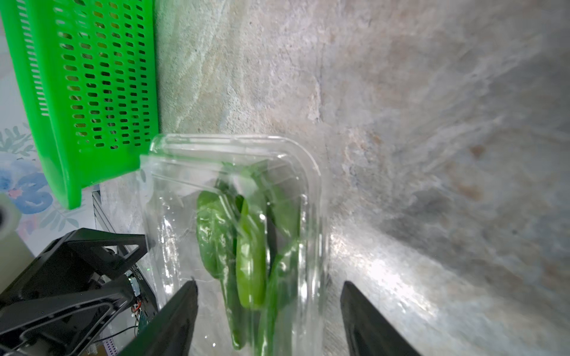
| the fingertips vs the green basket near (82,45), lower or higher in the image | Lower. |
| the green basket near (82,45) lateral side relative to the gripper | Left. |
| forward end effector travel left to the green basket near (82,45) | 13.5cm. |
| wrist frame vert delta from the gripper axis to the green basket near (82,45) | 10.7cm up. |
